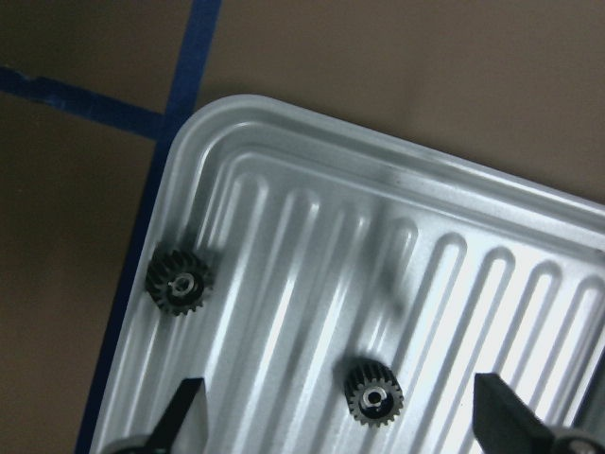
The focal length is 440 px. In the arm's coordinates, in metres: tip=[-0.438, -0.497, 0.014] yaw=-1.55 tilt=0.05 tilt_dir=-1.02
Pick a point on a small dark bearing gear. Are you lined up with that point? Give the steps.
Small dark bearing gear: at (180, 279)
Going straight down, the gripper lands at: (331, 366)
Error right in the picture ≈ -0.055 m
Error up in the picture ≈ 0.041 m
Picture right, in the arm's axes = (cos(yaw), sin(yaw)) = (cos(-1.55), sin(-1.55)) = (0.021, -1.000)
Picture up, in the arm's axes = (-sin(yaw), cos(yaw)) = (1.000, 0.021)
Move = error right · picture right + error up · picture up = -0.055 · (0.021, -1.000) + 0.041 · (1.000, 0.021) = (0.040, 0.056) m
New position = tip + move = (-0.438, -0.497) + (0.040, 0.056) = (-0.398, -0.441) m
Distance to move = √(0.040² + 0.056²) = 0.069 m
Lined up (within 0.02 m)? 0.069 ≥ 0.02, so no
